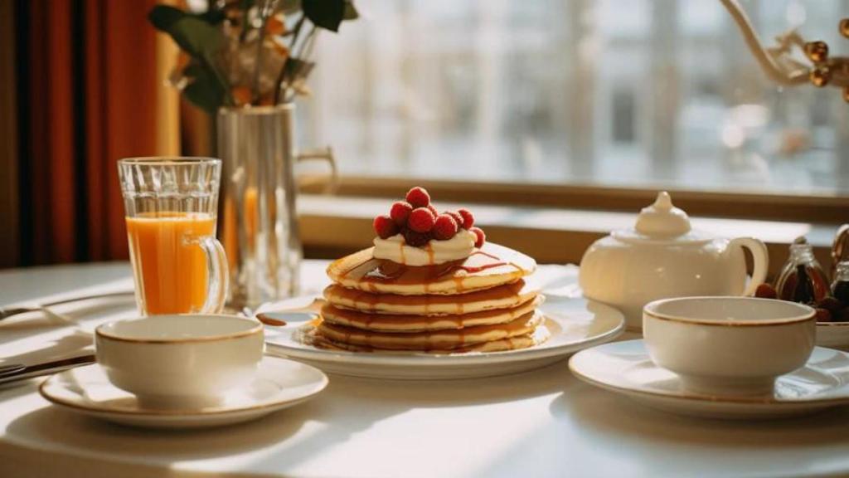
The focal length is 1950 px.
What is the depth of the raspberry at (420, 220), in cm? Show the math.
Endpoints: (407, 219), (436, 219)
Actual size ≈ 2.0 cm
Size in the image = 436 − 407 = 29 px
Distance = focal length × actual size / size in the image = 1950 × 2.0 / 29 = 134.5 cm
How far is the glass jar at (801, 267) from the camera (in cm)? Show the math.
Endpoints: (802, 236), (803, 304)
Actual size ≈ 5.0 cm
Size in the image = √((803 − 802)² + (304 − 236)²) = 68 px
Distance = focal length × actual size / size in the image = 1950 × 5.0 / 68 = 143.4 cm
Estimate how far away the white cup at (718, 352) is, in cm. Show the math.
Endpoints: (644, 344), (815, 344)
Actual size ≈ 10.4 cm
Size in the image = 815 − 644 = 171 px
Distance = focal length × actual size / size in the image = 1950 × 10.4 / 171 = 118.6 cm
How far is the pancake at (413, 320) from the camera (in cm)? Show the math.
Endpoints: (319, 313), (536, 309)
Actual size ≈ 14.6 cm
Size in the image = √((536 − 319)² + (313 − 309)²) = 217 px
Distance = focal length × actual size / size in the image = 1950 × 14.6 / 217 = 131.2 cm
